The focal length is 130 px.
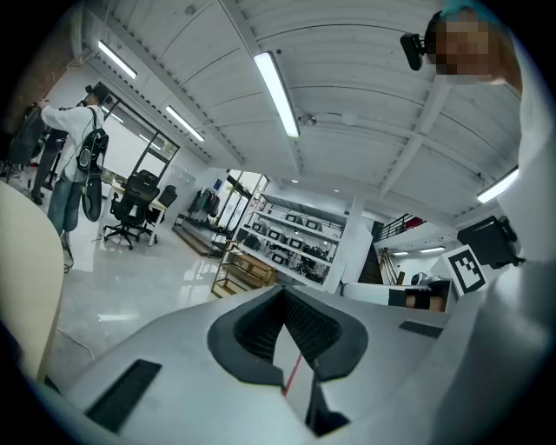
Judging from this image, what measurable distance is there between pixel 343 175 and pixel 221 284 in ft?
10.434

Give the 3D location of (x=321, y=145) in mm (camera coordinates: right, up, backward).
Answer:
(722, 1422, -2167)

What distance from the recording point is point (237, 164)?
3.983 m

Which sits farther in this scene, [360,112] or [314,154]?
[314,154]

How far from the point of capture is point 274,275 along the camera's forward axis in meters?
2.392

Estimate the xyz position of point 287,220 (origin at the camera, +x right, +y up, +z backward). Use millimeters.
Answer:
(100, 45, -2406)

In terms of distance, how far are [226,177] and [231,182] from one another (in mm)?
509

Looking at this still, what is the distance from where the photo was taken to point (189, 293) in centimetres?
135.8

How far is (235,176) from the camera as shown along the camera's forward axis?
6263mm

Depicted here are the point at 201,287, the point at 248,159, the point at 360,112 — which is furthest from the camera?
the point at 248,159

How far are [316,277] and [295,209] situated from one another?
5.021 feet

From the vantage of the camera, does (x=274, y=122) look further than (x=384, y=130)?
Yes

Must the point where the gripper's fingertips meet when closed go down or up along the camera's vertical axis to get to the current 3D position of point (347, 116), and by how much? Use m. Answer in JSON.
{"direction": "up", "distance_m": 1.290}

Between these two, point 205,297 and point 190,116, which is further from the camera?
point 190,116

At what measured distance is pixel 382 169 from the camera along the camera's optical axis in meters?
1.966

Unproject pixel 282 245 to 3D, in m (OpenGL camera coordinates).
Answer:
(0.020, -0.404, -2.302)

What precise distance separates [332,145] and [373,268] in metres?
5.336

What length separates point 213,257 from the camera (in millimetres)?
3035

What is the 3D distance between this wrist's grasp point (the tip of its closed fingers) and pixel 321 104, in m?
2.146

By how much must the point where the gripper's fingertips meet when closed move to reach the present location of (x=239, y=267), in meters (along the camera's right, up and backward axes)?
(-0.645, -0.618, -1.765)

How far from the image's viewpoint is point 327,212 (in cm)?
233.0

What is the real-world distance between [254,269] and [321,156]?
2.589 m

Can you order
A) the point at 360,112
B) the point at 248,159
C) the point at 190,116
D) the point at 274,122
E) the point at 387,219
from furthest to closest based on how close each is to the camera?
the point at 387,219 → the point at 248,159 → the point at 190,116 → the point at 274,122 → the point at 360,112

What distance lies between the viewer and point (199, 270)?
2071 millimetres

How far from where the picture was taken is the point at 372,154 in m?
1.804

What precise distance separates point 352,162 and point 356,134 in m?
0.664

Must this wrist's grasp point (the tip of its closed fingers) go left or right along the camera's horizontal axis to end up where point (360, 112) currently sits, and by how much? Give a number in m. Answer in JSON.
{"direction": "right", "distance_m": 1.020}
